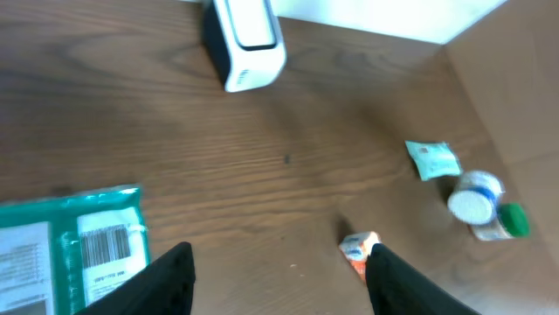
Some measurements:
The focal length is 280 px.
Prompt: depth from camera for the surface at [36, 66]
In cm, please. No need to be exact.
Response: 29 centimeters from the camera.

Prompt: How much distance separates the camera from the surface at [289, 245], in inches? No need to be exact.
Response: Close to 14 inches.

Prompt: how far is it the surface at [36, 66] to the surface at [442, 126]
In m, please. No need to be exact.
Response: roughly 0.77 meters

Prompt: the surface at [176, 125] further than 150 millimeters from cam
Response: Yep

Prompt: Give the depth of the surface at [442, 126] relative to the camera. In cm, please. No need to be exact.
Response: I'd say 70 centimeters.

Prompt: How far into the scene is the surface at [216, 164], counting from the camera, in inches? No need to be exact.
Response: It's 14 inches away.

